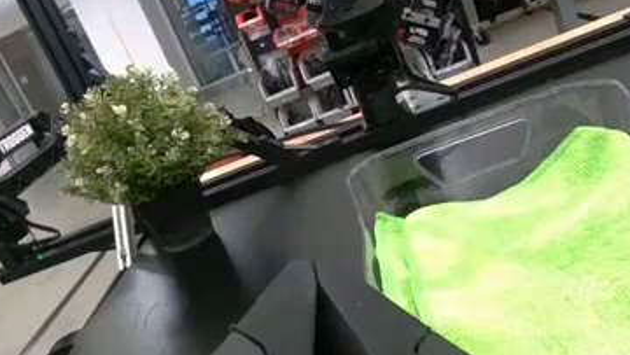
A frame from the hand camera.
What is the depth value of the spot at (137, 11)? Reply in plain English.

Maybe 515.8 cm.

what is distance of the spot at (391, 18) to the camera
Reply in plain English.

Depth: 56.6 cm.

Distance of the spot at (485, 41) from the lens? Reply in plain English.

369.7 cm from the camera.

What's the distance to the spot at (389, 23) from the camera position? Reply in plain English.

The spot at (389, 23) sits about 56.9 cm away.

